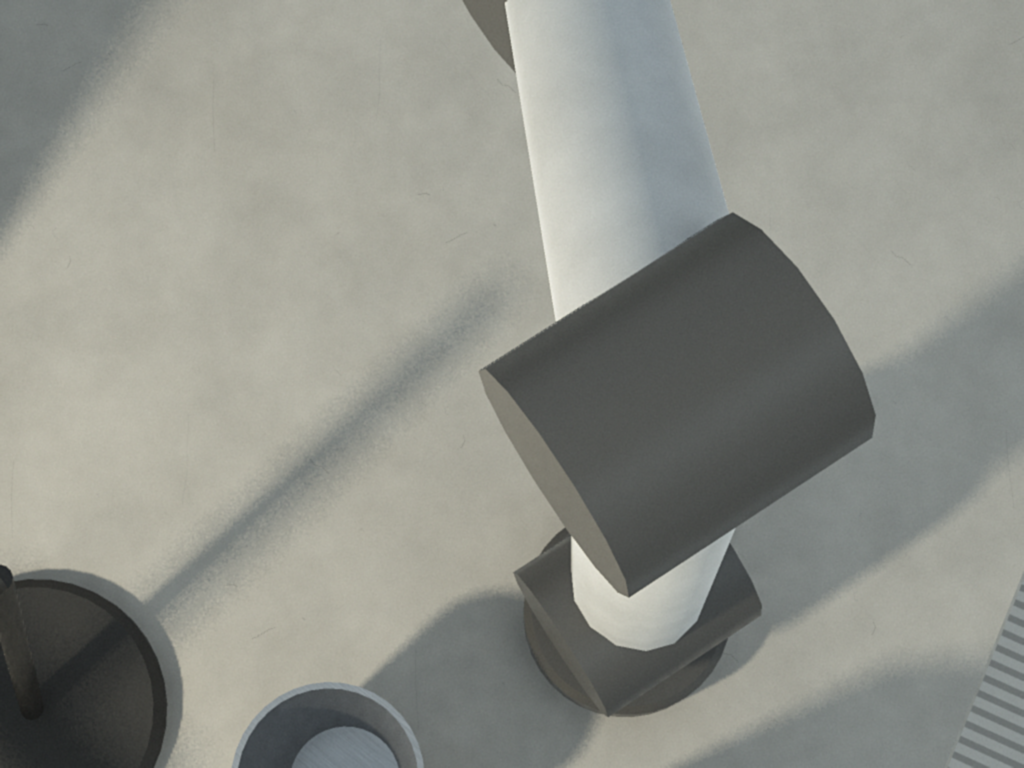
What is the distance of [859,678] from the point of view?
1.02m

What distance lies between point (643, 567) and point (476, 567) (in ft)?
1.58

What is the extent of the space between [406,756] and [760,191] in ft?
1.22

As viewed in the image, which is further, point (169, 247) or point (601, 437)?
point (169, 247)

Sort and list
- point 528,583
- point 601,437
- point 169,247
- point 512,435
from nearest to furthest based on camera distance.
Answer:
point 601,437, point 512,435, point 528,583, point 169,247

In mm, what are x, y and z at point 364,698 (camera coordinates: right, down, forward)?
(-71, 151, 918)

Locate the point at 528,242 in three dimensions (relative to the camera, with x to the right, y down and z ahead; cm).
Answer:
(0.9, -7.9, 106.9)

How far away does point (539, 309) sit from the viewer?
1060mm

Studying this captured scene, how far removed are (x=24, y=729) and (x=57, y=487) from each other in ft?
0.43

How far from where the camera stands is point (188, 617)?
102.2cm

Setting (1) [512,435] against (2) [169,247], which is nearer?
(1) [512,435]

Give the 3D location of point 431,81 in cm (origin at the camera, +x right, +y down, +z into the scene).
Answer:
(-4.6, -17.2, 108.9)

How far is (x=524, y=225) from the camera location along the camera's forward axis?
1.07m

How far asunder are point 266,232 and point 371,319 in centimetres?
7.8

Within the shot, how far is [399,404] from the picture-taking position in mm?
1048

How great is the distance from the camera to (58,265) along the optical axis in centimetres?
106.5

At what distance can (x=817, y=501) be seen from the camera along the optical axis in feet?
3.40

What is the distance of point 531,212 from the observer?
1.07 metres

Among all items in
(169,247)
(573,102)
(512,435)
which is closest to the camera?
(512,435)

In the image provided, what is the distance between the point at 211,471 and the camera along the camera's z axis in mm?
1040

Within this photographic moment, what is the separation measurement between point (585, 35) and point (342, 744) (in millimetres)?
469

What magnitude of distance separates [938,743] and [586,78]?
501 mm

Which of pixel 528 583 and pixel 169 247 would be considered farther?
pixel 169 247
